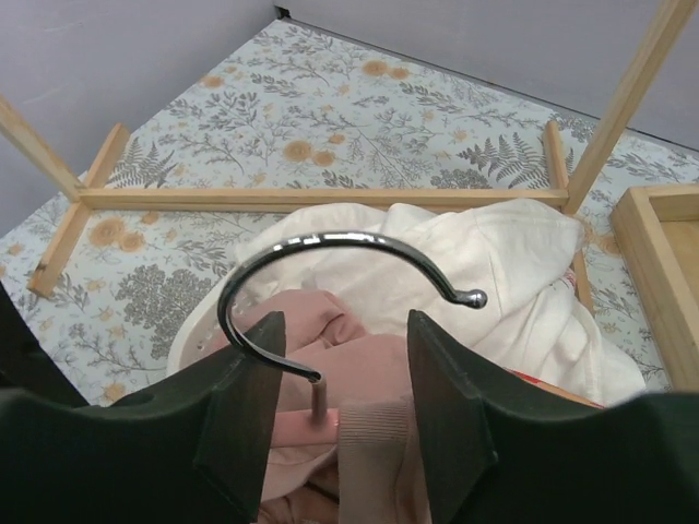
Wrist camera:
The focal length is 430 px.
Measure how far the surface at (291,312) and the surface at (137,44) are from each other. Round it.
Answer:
22 inches.
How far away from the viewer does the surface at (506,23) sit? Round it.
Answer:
22 inches.
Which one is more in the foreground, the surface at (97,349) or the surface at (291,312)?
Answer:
The surface at (291,312).
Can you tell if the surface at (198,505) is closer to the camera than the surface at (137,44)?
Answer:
Yes.
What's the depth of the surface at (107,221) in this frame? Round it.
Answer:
22 inches.
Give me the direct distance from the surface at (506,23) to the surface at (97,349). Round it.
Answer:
25 inches.
